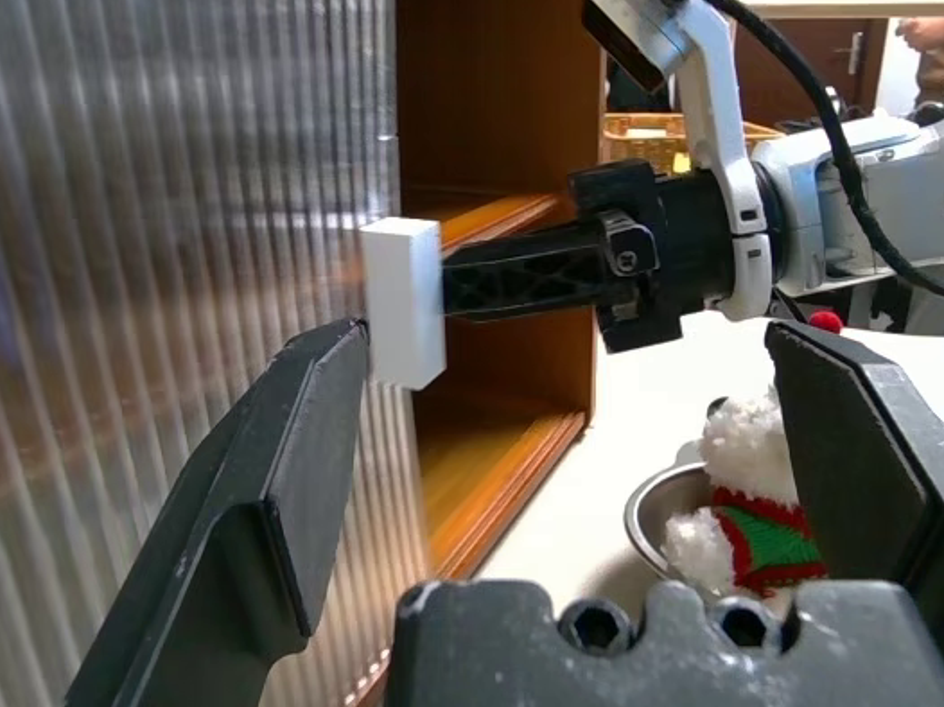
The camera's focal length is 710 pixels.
longest extent of the white handle (inches): 2
object width the white handle (inches): 1
